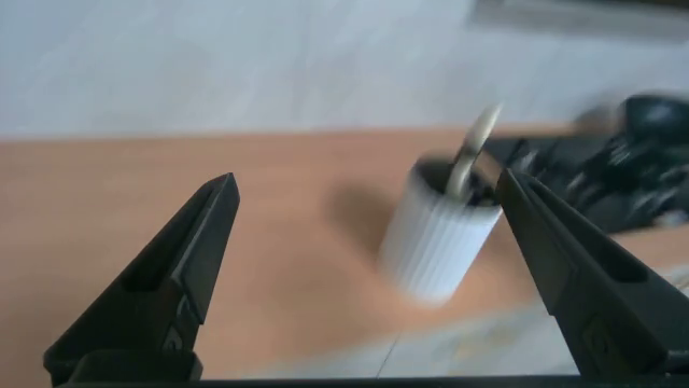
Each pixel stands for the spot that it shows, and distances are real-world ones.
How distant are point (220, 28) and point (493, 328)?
80.6 centimetres

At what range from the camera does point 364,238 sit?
2.195ft

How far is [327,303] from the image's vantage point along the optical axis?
1.796ft

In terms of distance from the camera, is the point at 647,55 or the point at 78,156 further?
the point at 647,55

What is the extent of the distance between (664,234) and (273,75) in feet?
3.502

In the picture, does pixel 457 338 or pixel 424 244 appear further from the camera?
pixel 457 338

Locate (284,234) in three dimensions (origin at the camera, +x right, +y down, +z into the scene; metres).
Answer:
(-0.109, 0.065, 0.638)

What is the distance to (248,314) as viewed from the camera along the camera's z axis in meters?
0.506

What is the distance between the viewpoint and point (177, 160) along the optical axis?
0.733m

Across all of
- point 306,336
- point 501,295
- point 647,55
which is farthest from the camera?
point 647,55

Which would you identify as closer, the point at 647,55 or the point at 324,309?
the point at 324,309

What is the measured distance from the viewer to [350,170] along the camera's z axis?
830 mm

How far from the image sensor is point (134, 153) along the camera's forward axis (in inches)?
28.34

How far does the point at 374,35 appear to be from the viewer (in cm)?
83.7

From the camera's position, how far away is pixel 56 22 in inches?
24.65

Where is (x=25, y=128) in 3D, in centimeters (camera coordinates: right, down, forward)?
(-66.9, -14.6, 71.9)

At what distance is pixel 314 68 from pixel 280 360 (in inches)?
25.82

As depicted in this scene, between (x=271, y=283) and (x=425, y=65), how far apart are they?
71.5cm

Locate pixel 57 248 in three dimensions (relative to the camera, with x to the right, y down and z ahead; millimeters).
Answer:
(-437, 76, 522)

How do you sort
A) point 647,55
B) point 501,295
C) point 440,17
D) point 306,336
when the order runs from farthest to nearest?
point 647,55 > point 440,17 > point 501,295 > point 306,336

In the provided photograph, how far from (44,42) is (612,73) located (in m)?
1.620

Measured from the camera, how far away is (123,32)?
66.9 cm

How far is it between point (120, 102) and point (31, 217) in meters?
0.316
